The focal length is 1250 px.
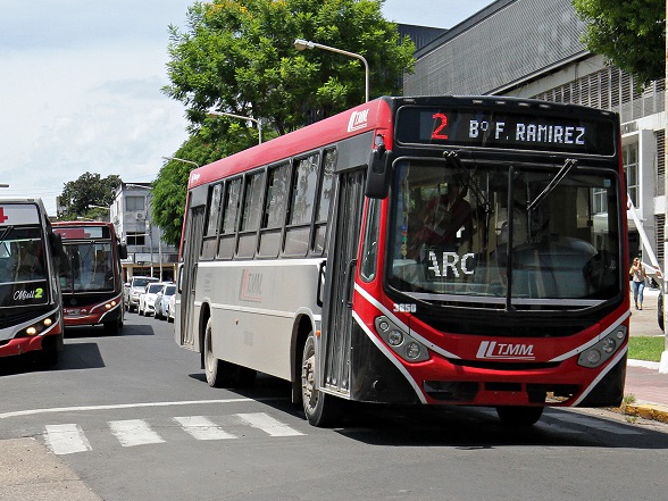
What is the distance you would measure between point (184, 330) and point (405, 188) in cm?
926

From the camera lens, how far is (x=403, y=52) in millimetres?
54366

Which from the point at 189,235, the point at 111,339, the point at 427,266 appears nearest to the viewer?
the point at 427,266

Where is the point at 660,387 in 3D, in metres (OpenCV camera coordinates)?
(4.46, 1.88, 17.41)

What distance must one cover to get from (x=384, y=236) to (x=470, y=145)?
1.22 meters

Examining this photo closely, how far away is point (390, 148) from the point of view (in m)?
11.7

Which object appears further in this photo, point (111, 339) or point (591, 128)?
point (111, 339)

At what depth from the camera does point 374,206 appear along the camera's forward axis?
11.8 m

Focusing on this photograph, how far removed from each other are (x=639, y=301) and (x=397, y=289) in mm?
33406

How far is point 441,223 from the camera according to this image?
1171cm

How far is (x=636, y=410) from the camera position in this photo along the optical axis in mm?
15255

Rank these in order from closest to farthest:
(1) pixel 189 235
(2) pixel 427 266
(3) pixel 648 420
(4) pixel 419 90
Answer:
(2) pixel 427 266 < (3) pixel 648 420 < (1) pixel 189 235 < (4) pixel 419 90

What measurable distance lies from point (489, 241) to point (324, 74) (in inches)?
1638

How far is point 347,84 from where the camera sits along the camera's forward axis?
5199 cm

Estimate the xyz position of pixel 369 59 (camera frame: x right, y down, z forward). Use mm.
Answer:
(1515, -8126, 53624)

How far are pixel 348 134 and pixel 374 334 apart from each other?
2333 mm

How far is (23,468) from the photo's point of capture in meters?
11.1

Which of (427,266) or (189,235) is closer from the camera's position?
(427,266)

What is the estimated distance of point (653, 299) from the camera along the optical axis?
1867 inches

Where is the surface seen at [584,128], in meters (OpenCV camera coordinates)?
(2.40, -1.17, 12.20)

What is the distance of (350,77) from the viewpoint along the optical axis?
5247 centimetres

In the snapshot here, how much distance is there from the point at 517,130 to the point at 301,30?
41.6 metres

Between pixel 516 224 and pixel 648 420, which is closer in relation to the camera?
pixel 516 224
